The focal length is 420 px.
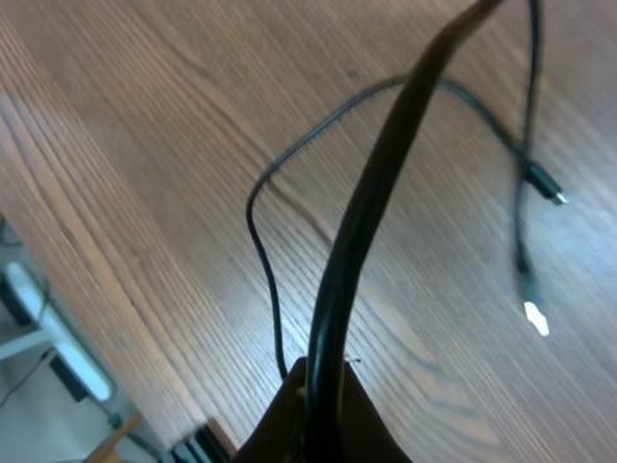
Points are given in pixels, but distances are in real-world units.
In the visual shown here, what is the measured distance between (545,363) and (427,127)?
17.4cm

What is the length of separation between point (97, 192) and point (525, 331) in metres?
0.369

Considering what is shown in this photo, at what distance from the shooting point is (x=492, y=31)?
25.3 centimetres

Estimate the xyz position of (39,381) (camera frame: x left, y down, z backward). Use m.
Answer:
(0.927, 0.516, -1.465)

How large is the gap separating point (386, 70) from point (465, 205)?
105mm

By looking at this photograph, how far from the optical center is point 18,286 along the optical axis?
4.711 feet

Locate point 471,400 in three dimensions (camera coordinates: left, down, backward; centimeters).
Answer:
(-11.5, 11.9, -28.7)

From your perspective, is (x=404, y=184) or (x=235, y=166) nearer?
(x=404, y=184)

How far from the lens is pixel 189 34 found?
33.0 centimetres

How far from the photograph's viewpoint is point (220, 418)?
0.370 metres

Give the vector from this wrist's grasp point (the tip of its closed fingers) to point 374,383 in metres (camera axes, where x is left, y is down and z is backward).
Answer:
(-0.047, 0.081, -0.217)

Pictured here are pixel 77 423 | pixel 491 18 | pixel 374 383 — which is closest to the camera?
pixel 491 18

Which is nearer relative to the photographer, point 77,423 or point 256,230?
point 256,230

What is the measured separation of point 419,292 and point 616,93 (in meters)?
0.170

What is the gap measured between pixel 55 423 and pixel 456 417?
1.619 metres

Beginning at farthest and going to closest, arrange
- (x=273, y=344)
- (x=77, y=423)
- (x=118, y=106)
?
(x=77, y=423), (x=118, y=106), (x=273, y=344)

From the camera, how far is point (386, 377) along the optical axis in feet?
1.010

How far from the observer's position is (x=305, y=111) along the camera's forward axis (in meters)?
0.304

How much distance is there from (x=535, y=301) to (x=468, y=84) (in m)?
0.147

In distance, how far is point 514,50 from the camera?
250 millimetres

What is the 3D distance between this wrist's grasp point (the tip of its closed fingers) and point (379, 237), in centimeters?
20.9

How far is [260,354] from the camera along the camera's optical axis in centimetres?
34.6

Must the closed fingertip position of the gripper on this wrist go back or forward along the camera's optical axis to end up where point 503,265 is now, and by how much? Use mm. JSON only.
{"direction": "forward", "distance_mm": 173}

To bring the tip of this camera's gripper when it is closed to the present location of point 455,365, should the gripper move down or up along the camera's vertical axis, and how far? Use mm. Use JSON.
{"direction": "down", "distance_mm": 60}

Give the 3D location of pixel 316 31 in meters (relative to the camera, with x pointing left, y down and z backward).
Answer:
(-0.006, -0.141, -0.293)

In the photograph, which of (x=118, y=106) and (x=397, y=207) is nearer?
(x=397, y=207)

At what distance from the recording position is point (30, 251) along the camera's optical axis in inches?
16.84
